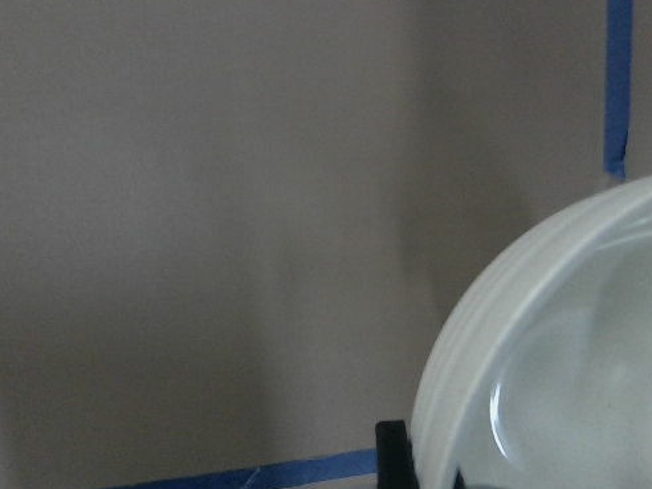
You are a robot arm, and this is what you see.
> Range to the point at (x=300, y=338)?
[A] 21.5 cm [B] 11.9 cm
[A]
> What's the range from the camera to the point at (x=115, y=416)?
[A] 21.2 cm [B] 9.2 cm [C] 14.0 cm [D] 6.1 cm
[A]
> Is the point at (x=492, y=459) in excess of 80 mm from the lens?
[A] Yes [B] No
[A]
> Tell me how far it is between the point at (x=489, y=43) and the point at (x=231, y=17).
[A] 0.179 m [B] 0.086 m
[B]
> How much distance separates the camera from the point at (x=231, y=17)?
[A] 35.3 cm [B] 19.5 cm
[B]
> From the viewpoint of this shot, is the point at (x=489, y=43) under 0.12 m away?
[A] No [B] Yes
[A]
